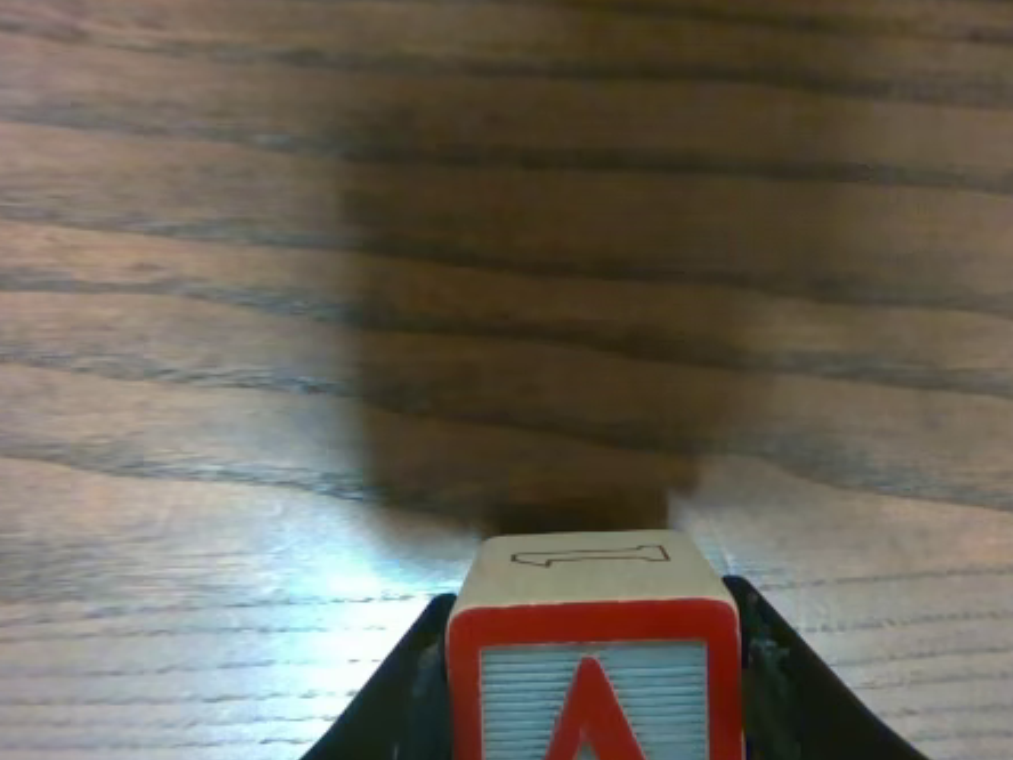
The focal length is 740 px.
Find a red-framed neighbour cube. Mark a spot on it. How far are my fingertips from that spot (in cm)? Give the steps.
Where the fingertips would meet: pixel (573, 654), depth ≈ 9.5 cm
Red-framed neighbour cube: pixel (594, 617), depth ≈ 7.5 cm
Forward = object depth - fingertip depth = 7.5 - 9.5 = -2.0 cm
Right of the fingertips ≈ 0.2 cm
Down from the fingertips ≈ -1.1 cm
Total distance = sqrt(forward^2 + right^2 + down^2) = sqrt((-2.0)^2 + 0.2^2 + (-1.1)^2) = 2.3 cm
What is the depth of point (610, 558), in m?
0.091
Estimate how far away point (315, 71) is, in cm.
9.9
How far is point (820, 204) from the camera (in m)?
0.106
